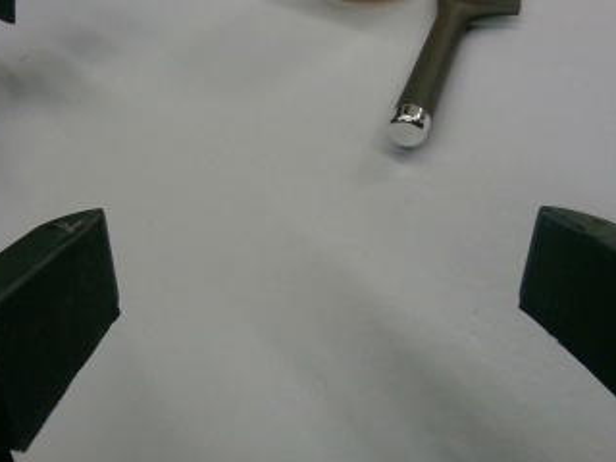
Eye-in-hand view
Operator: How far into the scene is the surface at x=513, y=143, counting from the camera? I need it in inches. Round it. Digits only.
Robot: 8
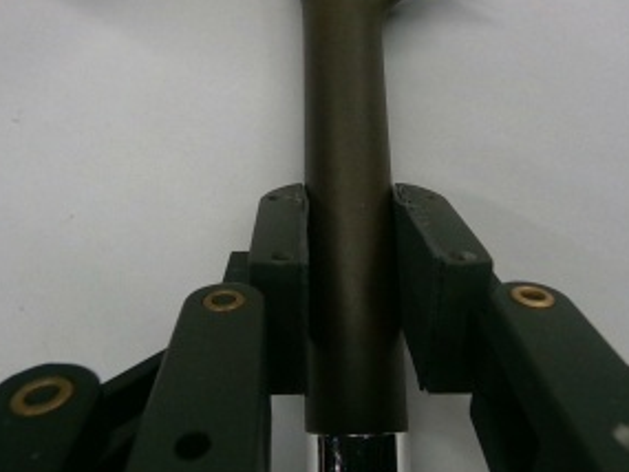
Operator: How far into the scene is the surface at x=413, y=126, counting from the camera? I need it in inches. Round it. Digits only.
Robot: 5
